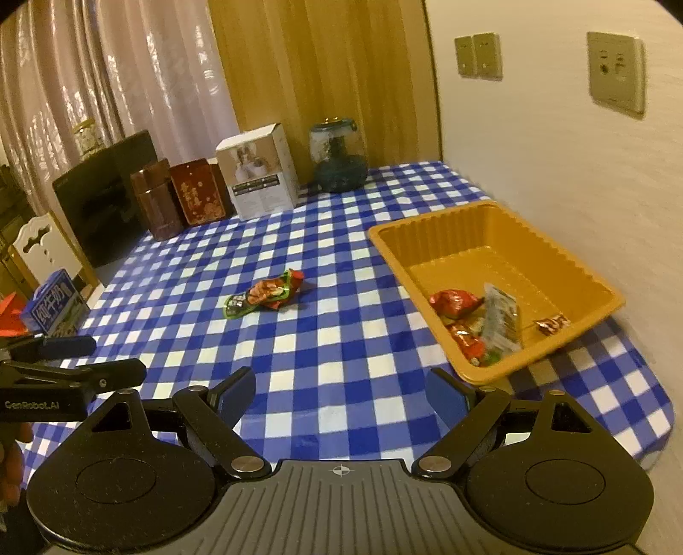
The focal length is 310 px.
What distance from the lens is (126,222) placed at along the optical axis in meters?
0.86

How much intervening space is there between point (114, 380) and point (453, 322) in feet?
1.04

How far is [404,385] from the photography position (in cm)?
30.4

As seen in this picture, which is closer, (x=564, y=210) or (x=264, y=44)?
(x=564, y=210)

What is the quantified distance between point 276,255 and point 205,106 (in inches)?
51.19

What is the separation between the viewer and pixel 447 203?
0.59 m

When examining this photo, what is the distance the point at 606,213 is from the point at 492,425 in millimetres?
376

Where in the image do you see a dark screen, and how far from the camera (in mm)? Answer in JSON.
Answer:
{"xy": [103, 192], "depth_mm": 774}

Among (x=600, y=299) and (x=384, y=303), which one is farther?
(x=384, y=303)

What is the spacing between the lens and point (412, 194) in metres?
0.64

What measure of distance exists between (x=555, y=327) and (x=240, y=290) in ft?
1.45

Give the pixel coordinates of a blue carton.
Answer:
(53, 308)

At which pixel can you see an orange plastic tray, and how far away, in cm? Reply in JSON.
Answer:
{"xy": [491, 218], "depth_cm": 43.3}

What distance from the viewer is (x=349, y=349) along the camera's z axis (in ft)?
1.16

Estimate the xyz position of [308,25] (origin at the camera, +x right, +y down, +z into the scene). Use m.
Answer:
(-0.071, -0.622, 0.540)

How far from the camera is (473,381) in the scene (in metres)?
0.22

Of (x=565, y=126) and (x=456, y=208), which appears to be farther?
(x=456, y=208)

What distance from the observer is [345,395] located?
1.008 feet

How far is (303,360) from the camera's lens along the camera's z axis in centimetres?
35.5

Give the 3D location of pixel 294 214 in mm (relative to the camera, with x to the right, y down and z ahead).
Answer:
(-96, -170, 661)
